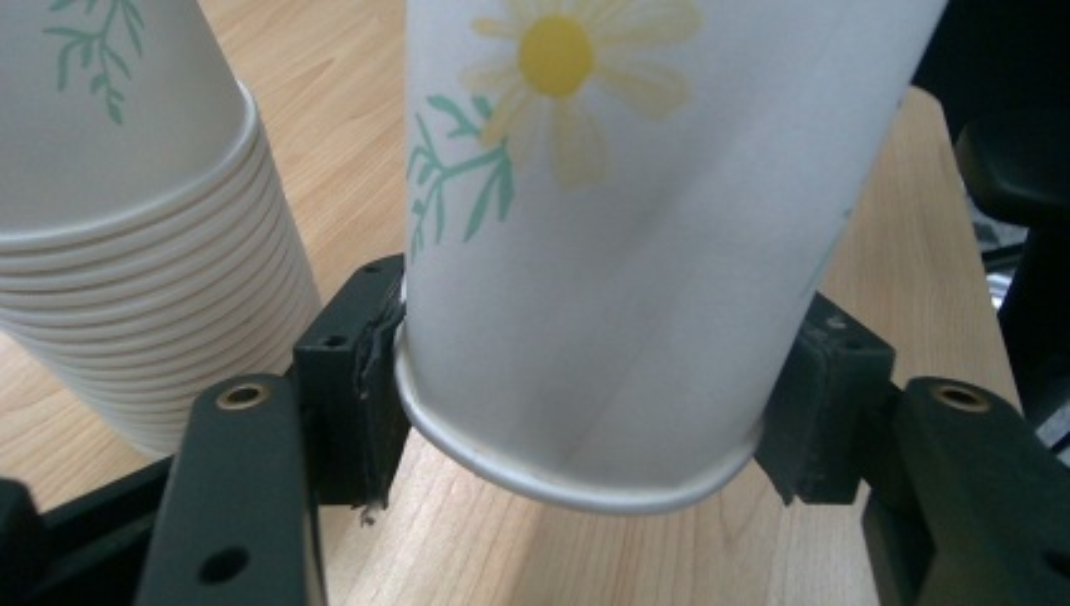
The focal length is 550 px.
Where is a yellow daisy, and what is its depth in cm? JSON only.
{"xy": [581, 39], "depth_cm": 4.9}
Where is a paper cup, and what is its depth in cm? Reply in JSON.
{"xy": [647, 132], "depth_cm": 5.2}
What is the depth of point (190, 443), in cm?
6.3
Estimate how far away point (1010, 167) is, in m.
0.27
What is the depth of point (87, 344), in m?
0.12
